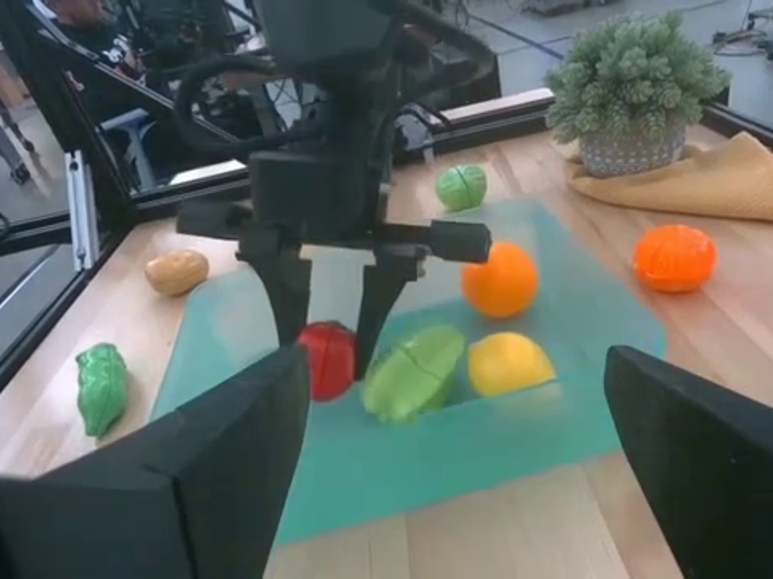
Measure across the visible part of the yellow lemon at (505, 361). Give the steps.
Real span ~ 4.3 cm
Edge pixels: (469, 371), (543, 352)
Apparent span = sqrt((543 - 469)**2 + (371 - 352)**2) = 76 px
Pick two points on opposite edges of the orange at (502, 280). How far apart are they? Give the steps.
Real span ~ 5.1 cm
Edge pixels: (472, 304), (531, 259)
Apparent span = sqrt((531 - 472)**2 + (304 - 259)**2) = 74 px
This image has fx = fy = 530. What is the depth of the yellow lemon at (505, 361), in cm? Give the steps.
Depth = focal length * real span / apparent span = 530 * 4.3 / 76 = 30.0 cm
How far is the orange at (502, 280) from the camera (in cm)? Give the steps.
Depth = focal length * real span / apparent span = 530 * 5.1 / 74 = 36.5 cm
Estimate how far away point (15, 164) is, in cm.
363.3
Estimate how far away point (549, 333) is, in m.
0.355
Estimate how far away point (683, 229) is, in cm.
36.3
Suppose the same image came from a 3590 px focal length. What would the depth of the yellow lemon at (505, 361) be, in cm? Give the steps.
Depth = focal length * real span / apparent span = 3590 * 4.3 / 76 = 203.1 cm
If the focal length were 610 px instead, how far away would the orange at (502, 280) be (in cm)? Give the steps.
Depth = focal length * real span / apparent span = 610 * 5.1 / 74 = 42.0 cm
